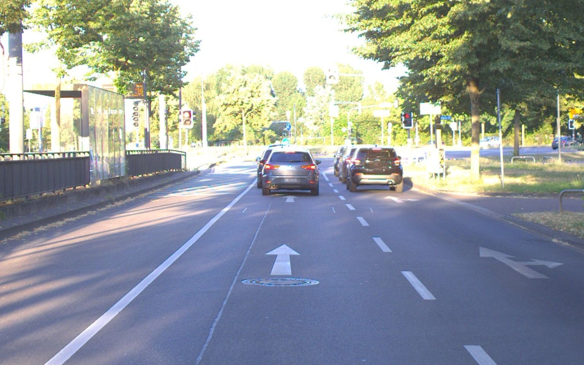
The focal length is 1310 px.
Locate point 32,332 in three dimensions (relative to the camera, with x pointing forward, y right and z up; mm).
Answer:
(10758, -2129, -1223)

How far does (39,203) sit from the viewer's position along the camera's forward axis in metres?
25.9

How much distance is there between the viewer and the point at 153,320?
1149cm

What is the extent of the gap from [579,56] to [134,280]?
1155 inches

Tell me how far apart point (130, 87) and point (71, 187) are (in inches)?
520

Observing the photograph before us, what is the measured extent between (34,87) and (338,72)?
43400mm

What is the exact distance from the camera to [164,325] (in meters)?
11.2

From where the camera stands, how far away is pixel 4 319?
456 inches

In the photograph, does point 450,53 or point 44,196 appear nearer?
point 44,196

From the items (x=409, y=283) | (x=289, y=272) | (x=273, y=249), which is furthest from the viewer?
(x=273, y=249)

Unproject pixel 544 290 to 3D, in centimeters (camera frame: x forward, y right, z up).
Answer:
(1441, 278, -118)

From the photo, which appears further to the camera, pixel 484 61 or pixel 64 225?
pixel 484 61

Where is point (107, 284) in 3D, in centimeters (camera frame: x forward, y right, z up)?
(1445, -203, -112)

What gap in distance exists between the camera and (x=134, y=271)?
1600 centimetres

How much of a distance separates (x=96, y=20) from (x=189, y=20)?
10440 millimetres

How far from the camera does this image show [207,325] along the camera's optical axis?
11.2 meters

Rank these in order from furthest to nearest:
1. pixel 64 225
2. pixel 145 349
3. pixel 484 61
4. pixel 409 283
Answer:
pixel 484 61 > pixel 64 225 > pixel 409 283 > pixel 145 349

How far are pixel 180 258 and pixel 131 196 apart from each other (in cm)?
1773

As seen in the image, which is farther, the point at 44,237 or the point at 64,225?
the point at 64,225

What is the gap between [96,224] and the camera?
25.1 metres

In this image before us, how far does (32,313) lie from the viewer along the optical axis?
39.3ft

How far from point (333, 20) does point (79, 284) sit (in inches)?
1221

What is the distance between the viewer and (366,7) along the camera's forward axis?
41.1m
